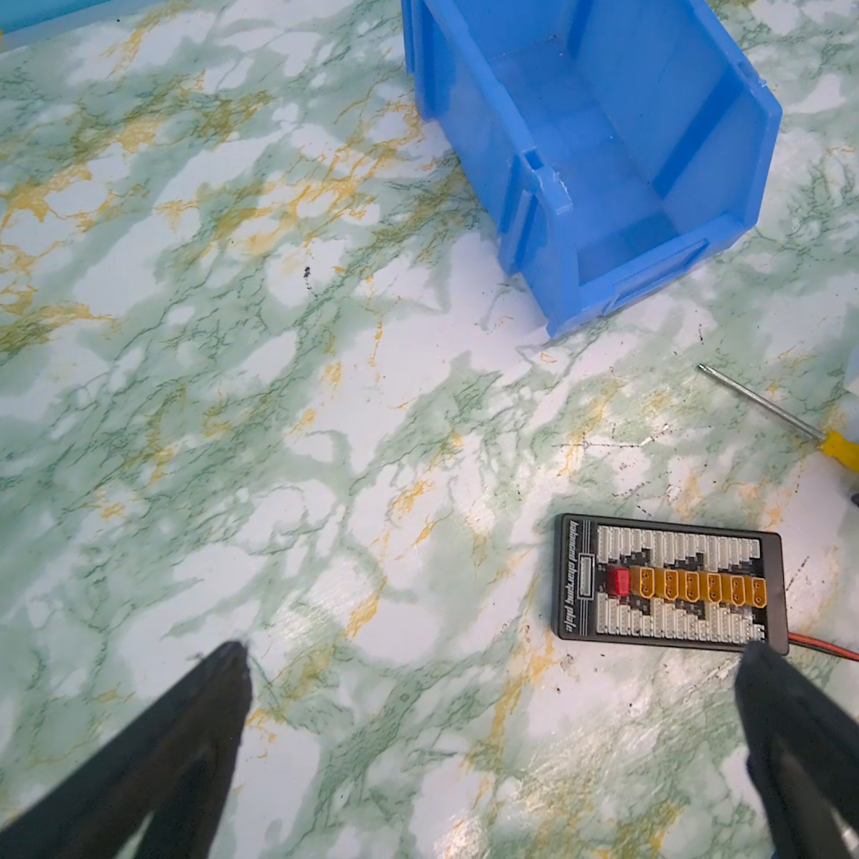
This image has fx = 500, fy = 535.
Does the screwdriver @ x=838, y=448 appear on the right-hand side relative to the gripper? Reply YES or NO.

YES

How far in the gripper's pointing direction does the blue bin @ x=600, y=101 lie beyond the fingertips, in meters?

Looks like 0.392 m.

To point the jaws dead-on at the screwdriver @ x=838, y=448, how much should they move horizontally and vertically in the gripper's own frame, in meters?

Move the gripper 0.242 m right and 0.103 m down.

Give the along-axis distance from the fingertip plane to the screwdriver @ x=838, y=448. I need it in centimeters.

22.1 cm forward.

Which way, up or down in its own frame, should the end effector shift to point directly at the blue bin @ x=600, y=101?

To aim directly at the blue bin @ x=600, y=101, the end effector must shift, in its own frame, up.

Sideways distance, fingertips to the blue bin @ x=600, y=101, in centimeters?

Estimate: 9.5 cm right.

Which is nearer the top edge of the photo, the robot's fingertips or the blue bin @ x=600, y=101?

The blue bin @ x=600, y=101 is nearer the top of the photo than the robot's fingertips.

